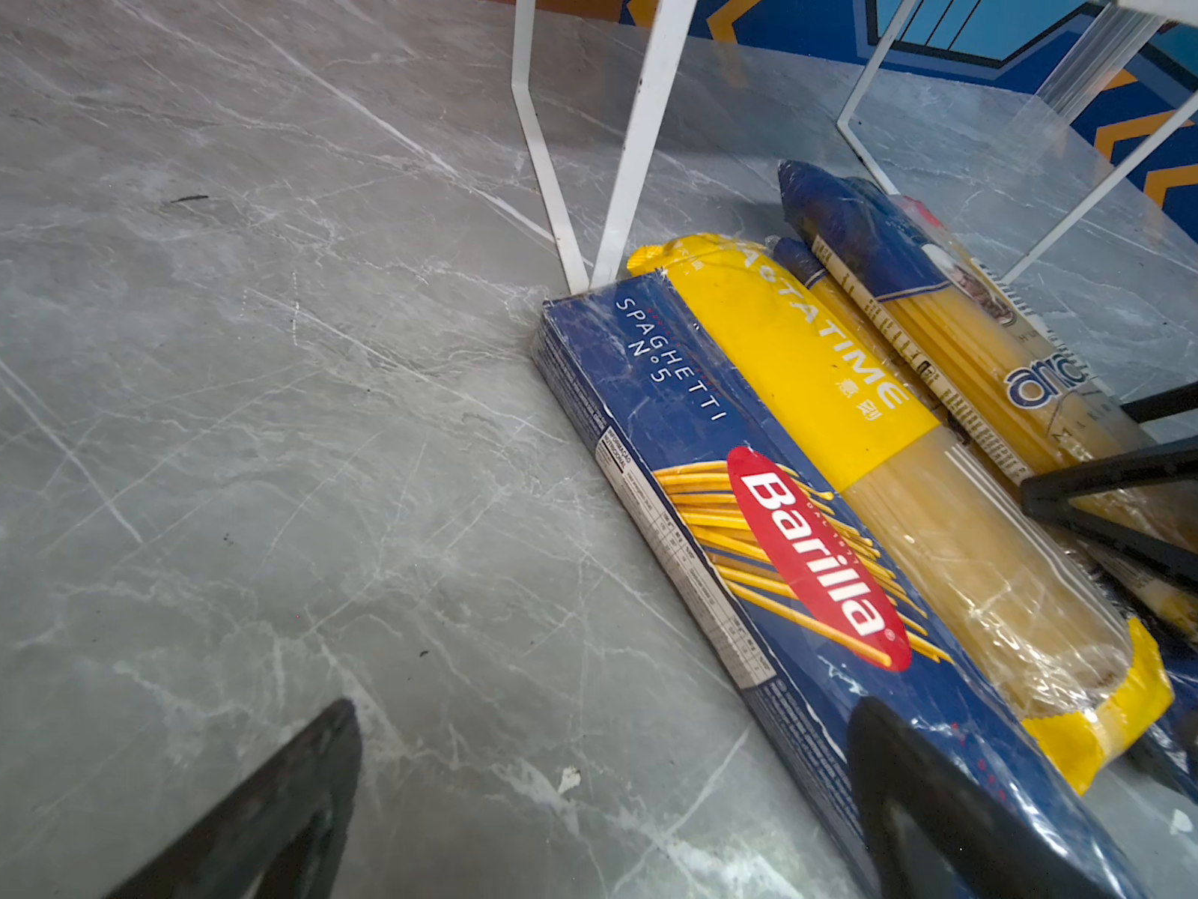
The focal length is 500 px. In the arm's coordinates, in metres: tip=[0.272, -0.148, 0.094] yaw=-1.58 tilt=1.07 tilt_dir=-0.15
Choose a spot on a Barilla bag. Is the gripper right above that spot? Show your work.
Barilla bag: at (821, 628)
Where the gripper would land: (547, 756)
Error right in the picture ≈ 0.082 m
Error up in the picture ≈ 0.033 m
Picture right, in the arm's axes = (cos(yaw), sin(yaw)) = (cos(-1.58), sin(-1.58)) = (-0.009, -1.000)
Picture up, in the arm's axes = (-sin(yaw), cos(yaw)) = (1.000, -0.009)
Move = error right × picture right + error up × picture up = 0.082 × (-0.009, -1.000) + 0.033 × (1.000, -0.009) = (0.032, -0.082) m
Goal = tip + move = (0.272, -0.148) + (0.032, -0.082) = (0.304, -0.230) m
Length of the move = √(0.032² + (-0.082)²) = 0.088 m
Lined up (within 0.02 m)? 0.088 ≥ 0.02, so no
